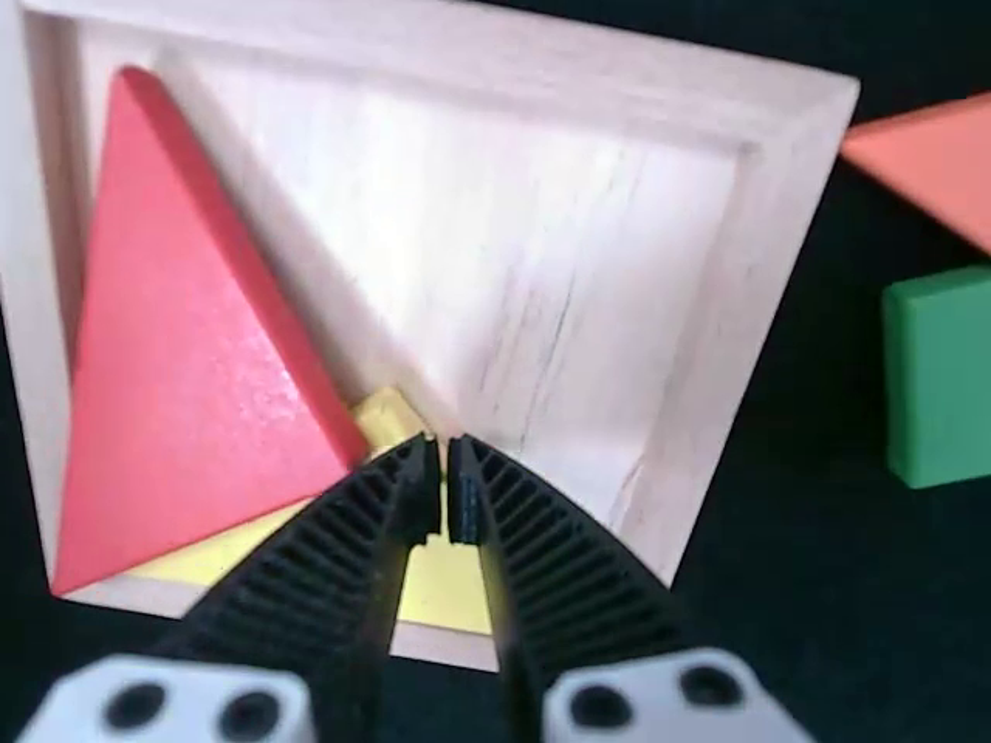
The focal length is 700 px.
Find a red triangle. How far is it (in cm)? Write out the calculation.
Position in the image: (188, 342)
Opposite edges: (79, 329), (313, 350)
Size in the image = √((313 − 79)² + (350 − 329)²) = 235 px
Actual size ≈ 3.9 cm
Depth = focal length × actual size / size in the image = 700 × 3.9 / 235 = 11.6 cm
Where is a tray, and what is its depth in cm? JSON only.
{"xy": [466, 70], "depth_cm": 10.2}
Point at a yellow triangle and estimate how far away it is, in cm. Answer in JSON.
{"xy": [442, 581], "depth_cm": 14.5}
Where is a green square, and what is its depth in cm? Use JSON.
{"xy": [937, 373], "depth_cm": 11.7}
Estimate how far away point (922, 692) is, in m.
0.158
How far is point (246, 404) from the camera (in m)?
0.122
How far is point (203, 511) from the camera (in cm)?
13.1
